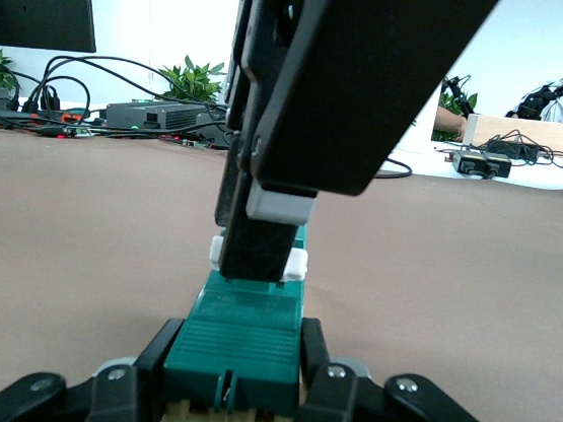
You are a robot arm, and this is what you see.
| the switch near (240,340) distance to camera | 13 cm |
| the spot at (186,211) distance to camera | 35 cm |
| the spot at (149,128) distance to camera | 72 cm |
| the spot at (251,3) distance to camera | 14 cm |
| the spot at (474,179) distance to camera | 64 cm |
| the spot at (492,370) distance to camera | 18 cm |
| the spot at (289,120) depth value | 10 cm |
